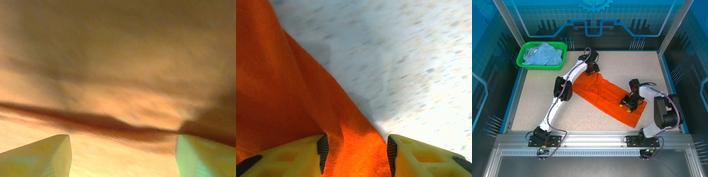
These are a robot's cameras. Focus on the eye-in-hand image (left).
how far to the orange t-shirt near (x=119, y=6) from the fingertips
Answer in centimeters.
5.9

